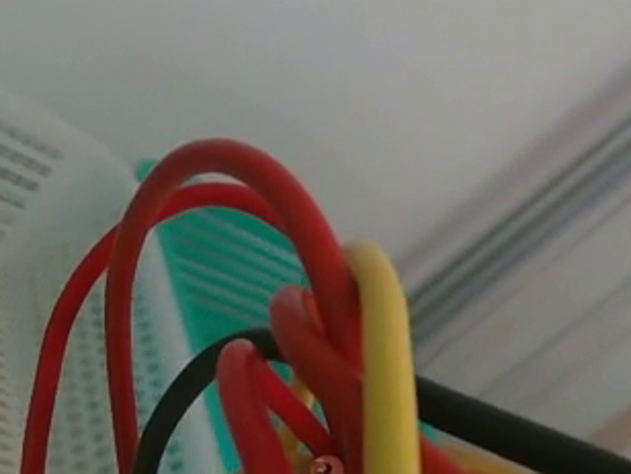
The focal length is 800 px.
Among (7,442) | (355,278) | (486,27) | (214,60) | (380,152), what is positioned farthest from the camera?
(380,152)

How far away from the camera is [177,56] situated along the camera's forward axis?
2.171 feet

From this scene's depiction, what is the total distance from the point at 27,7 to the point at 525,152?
574 millimetres

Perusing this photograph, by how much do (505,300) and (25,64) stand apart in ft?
1.87

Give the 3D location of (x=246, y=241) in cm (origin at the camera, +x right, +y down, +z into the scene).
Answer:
(-5.7, 0.3, 68.4)

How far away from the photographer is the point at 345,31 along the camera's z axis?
70.3 centimetres

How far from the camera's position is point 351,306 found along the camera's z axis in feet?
0.24

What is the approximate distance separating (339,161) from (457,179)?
17.2 centimetres

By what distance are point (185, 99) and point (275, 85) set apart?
0.270 ft

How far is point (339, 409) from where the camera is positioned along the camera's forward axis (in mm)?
69

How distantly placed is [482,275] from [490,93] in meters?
0.22

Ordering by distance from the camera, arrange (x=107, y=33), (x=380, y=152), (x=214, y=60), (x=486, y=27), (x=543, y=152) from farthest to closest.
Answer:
(x=543, y=152) → (x=380, y=152) → (x=486, y=27) → (x=214, y=60) → (x=107, y=33)

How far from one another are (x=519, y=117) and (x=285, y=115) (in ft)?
0.94

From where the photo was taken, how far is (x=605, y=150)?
34.18 inches

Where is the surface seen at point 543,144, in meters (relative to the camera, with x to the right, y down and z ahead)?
(0.268, -0.108, 0.921)

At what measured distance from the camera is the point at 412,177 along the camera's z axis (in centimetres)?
88.8

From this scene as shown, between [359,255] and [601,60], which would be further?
[601,60]

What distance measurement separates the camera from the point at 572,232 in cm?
88.9

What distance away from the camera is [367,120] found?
2.608 feet

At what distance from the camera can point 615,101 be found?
891 mm

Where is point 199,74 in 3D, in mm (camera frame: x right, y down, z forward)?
(-98, -139, 683)

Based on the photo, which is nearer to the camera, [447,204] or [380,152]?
[380,152]

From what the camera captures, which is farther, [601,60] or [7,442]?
[601,60]
